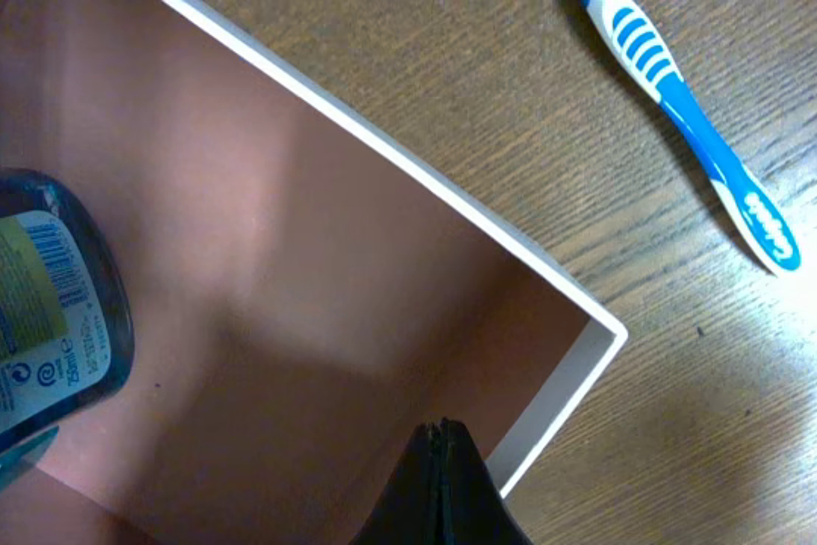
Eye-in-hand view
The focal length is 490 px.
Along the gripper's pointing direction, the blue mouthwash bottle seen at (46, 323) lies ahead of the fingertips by 5 centimetres.
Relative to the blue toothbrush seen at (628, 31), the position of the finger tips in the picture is lower.
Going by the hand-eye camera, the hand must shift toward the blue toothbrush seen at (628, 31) up.
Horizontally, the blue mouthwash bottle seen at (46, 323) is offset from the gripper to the left.
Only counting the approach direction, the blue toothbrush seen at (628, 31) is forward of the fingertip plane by 9 centimetres.
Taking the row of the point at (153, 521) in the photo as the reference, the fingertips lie above it.
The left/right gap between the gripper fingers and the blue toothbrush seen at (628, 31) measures 5 centimetres to the right.
